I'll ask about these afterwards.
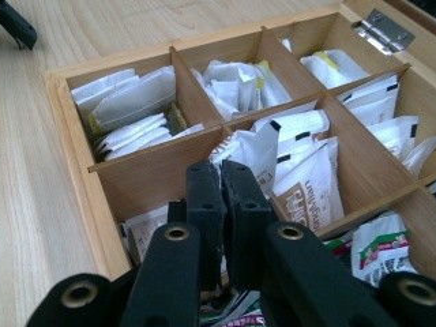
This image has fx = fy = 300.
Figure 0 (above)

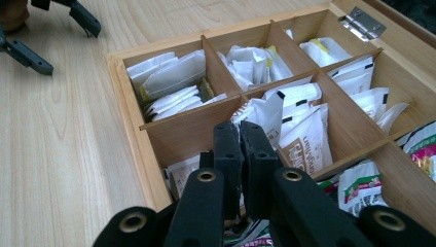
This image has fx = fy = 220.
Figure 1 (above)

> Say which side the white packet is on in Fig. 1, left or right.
Right.
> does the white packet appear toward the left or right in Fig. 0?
Right.
